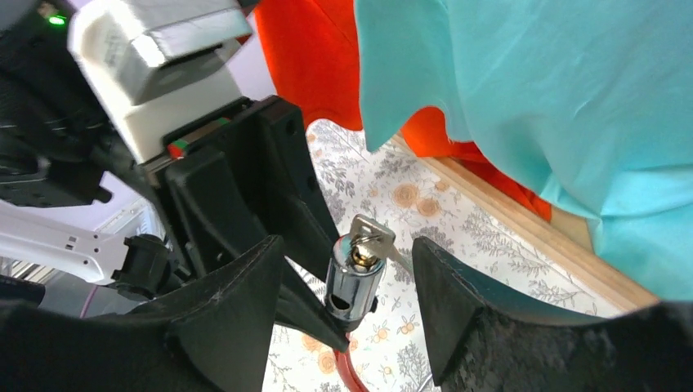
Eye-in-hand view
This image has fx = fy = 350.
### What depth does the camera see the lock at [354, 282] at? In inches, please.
6.2 in

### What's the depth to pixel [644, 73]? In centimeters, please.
23.6 cm

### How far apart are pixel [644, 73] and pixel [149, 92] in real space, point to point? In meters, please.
0.297 m

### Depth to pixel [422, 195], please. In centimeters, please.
51.6 cm

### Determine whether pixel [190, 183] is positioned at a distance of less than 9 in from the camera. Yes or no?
yes

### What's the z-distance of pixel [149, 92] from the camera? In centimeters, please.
12.9 cm

